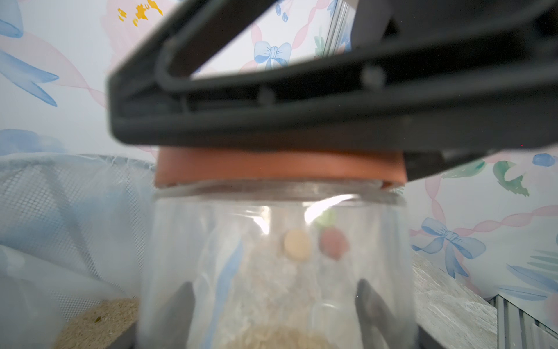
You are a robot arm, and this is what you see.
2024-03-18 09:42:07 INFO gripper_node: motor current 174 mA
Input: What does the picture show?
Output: A close-up of a clear container with an orange-brown rim at a dark gripper, in front of a pale surface patterned with bows and ribbons.
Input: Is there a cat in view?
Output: No, there is no cat in view.
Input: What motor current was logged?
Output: 174 mA
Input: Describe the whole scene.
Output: A clear container with an orange-brown rim is close to the camera, with dark gripper parts above and around it. Behind it on the left is a translucent mesh-patterned bag or container holding tan, grainy material. The pale background is patterned with blue bows and pink ribbons.
Input: From the camera, how far is the surface at (449, 209)? Report lengths in cm.
Output: 56
Input: Camera distance of the surface at (90, 95)? Report lengths in cm.
Output: 36
